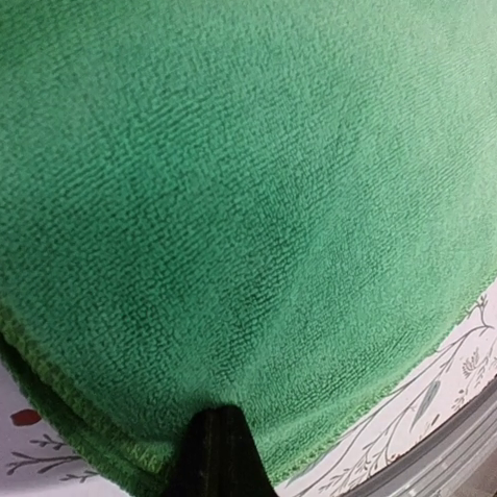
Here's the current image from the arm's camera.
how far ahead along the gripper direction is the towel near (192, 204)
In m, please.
roughly 0.012m
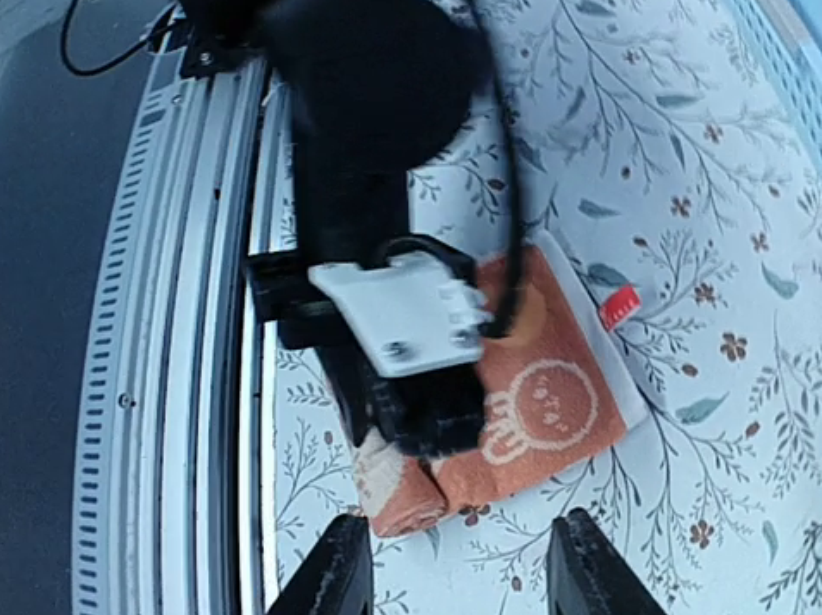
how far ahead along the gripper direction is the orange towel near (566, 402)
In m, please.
roughly 0.168m
